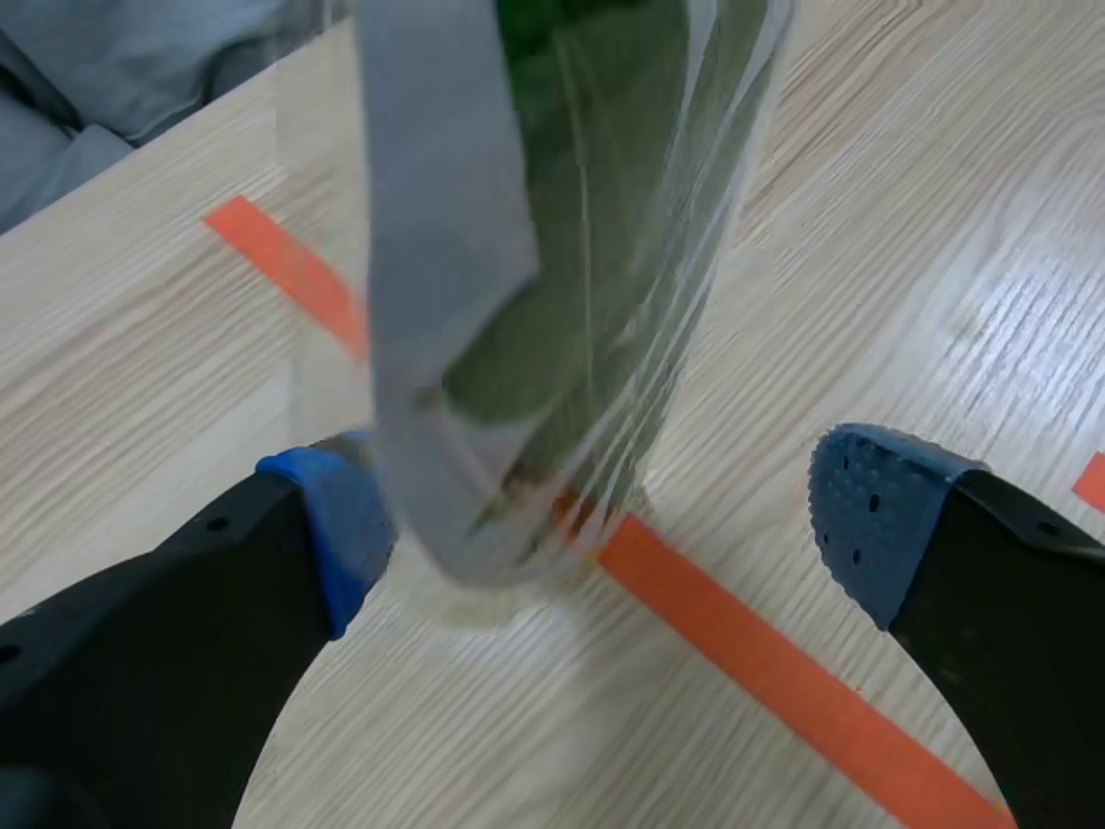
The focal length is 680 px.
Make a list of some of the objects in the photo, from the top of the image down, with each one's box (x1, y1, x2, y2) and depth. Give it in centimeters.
gray fabric: [0, 0, 344, 231]; 44.3 cm
orange tape strip: [205, 195, 368, 361]; 27.6 cm
orange tape strip: [599, 516, 1015, 829]; 18.3 cm

